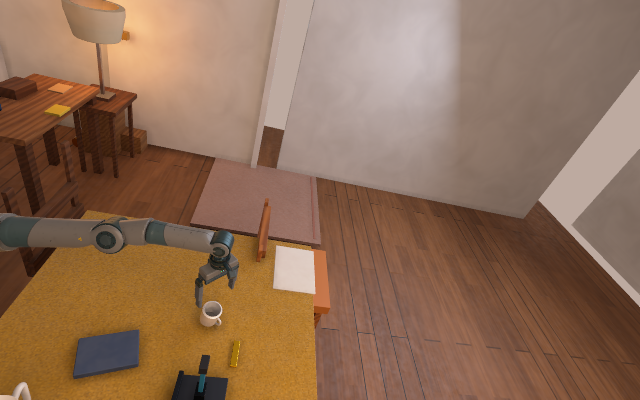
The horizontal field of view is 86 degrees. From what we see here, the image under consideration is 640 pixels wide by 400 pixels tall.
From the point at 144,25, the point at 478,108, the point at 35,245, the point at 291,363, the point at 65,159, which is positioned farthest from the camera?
the point at 478,108

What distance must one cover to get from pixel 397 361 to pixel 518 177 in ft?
9.469

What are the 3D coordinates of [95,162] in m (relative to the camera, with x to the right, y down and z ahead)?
(-1.920, -0.321, 2.948)

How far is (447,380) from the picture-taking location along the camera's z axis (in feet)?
7.553

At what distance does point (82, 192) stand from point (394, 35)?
9.745 feet

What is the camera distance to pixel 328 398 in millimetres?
2002

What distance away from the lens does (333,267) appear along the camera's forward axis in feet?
9.394

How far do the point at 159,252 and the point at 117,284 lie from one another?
8.74 inches

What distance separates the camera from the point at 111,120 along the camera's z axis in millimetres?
2721

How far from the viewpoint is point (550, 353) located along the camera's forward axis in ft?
8.987

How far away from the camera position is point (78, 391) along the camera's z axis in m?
1.055

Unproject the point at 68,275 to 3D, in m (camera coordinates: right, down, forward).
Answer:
(-0.984, 0.295, 1.349)

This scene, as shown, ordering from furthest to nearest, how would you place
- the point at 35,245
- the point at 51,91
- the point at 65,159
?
the point at 51,91, the point at 65,159, the point at 35,245

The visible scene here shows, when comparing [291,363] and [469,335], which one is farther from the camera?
[469,335]

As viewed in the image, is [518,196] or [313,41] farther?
[518,196]

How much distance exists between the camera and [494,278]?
3320 millimetres

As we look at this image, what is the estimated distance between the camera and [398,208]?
3876 mm

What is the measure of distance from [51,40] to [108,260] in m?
2.668

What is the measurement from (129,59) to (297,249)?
8.209 ft

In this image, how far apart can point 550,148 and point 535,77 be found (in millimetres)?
922

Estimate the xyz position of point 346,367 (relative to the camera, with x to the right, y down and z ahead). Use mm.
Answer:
(168, 1062, 2185)

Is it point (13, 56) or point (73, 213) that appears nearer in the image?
point (73, 213)

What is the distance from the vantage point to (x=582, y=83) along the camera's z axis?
3447mm
